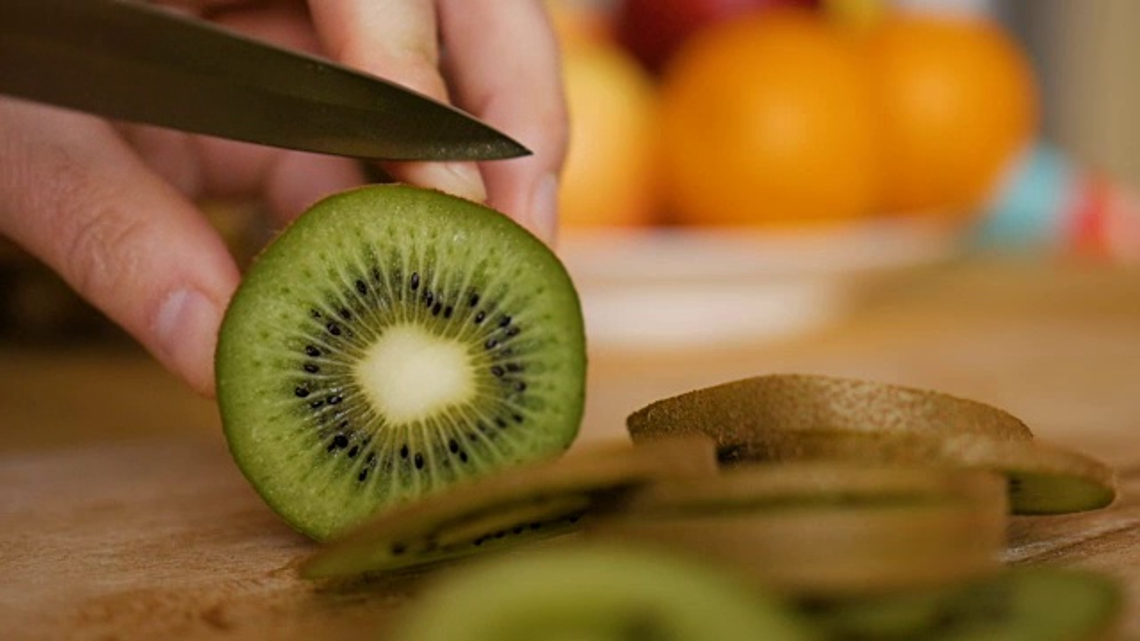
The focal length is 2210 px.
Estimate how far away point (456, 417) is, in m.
0.499
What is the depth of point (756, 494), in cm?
41.4
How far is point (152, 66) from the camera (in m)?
0.479
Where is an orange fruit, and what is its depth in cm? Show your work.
Position in the image: (768, 123)
Edge pixels: (663, 104), (875, 143)
Apparent size = √((875 − 663)² + (143 − 104)²) = 216 px
Real size ≈ 7.5 cm
Depth = focal length × real size ÷ apparent size = 2210 × 7.5 ÷ 216 = 76.7 cm
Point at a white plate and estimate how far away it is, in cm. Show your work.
Position in the image: (734, 280)
Edge pixels: (581, 294), (955, 248)
Apparent size = √((955 − 581)² + (294 − 248)²) = 377 px
Real size ≈ 13.3 cm
Depth = focal length × real size ÷ apparent size = 2210 × 13.3 ÷ 377 = 78.0 cm
